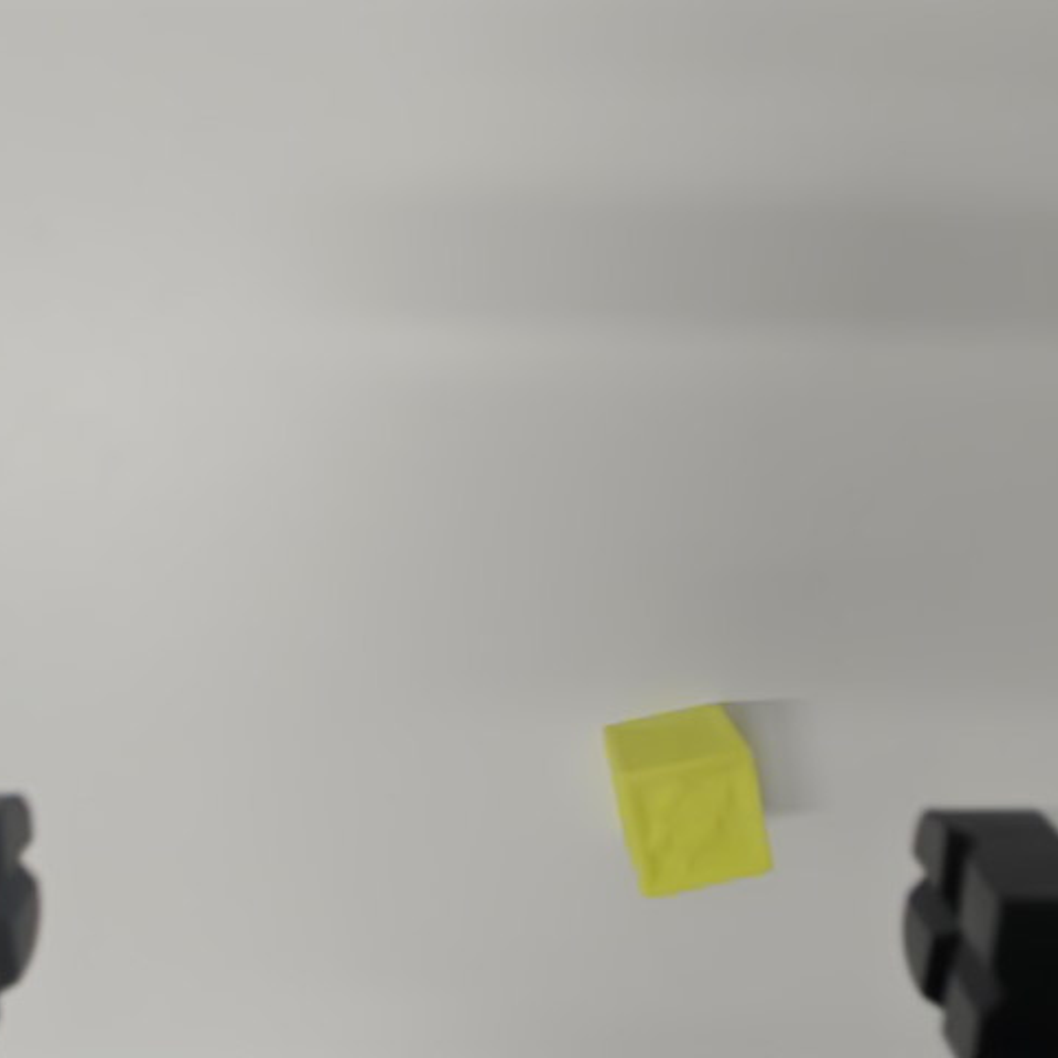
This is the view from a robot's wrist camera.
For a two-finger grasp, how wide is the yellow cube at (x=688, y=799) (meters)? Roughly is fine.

My estimate is 0.06 meters.

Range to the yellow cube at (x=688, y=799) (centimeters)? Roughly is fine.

The camera is 45 centimeters from the yellow cube at (x=688, y=799).

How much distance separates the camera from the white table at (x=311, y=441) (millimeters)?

Looks like 468 millimeters.

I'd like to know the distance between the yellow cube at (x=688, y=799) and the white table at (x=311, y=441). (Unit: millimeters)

Somewhere around 213 millimeters.

